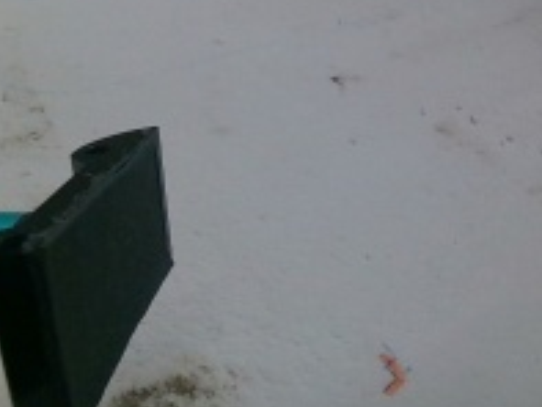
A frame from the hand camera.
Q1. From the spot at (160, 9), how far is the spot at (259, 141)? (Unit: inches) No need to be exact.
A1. 4 inches

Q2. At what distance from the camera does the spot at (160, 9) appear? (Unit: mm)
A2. 288 millimeters, roughly.

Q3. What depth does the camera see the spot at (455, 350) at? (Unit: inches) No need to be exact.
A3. Estimated at 6 inches.

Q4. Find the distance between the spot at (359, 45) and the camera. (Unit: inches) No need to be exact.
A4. Approximately 11 inches.

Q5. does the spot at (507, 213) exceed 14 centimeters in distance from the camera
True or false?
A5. True.

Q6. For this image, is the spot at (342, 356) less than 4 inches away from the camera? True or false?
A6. False.

